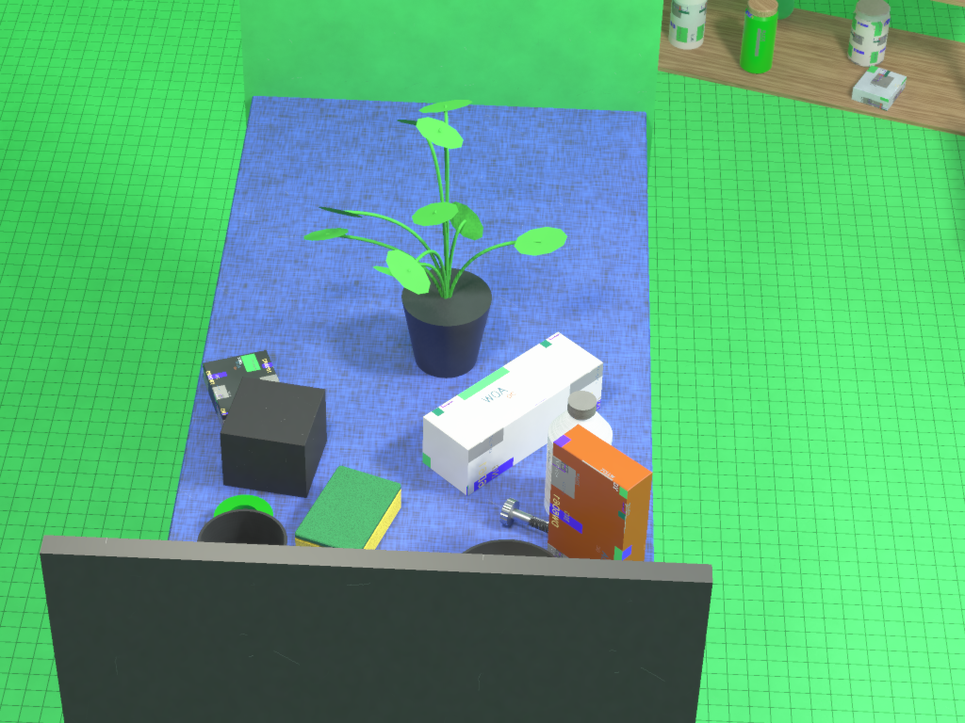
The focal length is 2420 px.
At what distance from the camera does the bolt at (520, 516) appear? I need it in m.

2.5

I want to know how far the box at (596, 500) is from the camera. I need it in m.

2.4

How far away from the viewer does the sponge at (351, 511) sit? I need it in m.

2.5

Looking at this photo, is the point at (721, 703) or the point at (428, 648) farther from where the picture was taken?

point at (721, 703)

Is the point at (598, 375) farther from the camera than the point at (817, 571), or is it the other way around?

point at (817, 571)

